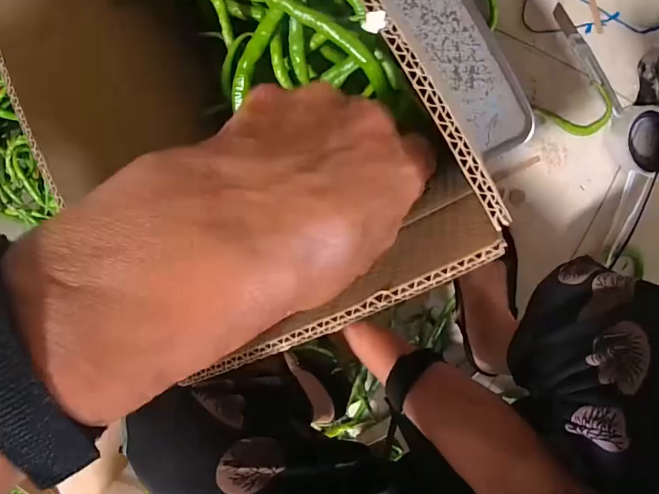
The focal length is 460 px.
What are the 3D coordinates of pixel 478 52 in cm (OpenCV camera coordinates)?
(15.6, -20.4, 43.4)

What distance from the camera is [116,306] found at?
9.7 centimetres

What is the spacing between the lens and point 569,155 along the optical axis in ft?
1.713

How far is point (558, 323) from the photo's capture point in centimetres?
33.8

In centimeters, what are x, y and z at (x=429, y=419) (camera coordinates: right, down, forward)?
(8.2, 14.4, 35.7)

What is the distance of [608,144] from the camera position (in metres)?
0.500

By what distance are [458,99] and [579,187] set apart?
219 millimetres

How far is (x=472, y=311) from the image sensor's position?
1.806ft

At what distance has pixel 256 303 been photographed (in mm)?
117

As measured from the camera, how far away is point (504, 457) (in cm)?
29.4

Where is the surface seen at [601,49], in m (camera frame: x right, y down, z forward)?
(0.339, -0.246, 0.463)

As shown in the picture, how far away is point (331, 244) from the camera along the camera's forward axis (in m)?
0.131

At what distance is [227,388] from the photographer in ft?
1.134
